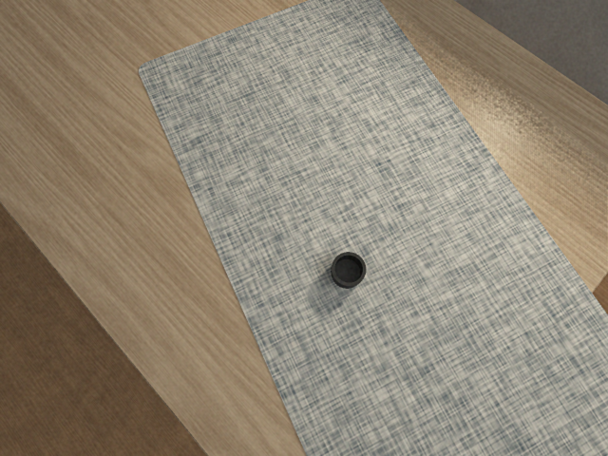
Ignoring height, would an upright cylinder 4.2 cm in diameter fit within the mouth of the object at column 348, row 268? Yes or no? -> No
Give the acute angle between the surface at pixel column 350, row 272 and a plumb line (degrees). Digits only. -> 90
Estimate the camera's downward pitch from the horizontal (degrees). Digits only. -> 72
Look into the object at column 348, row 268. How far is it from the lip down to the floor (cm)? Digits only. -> 1.7
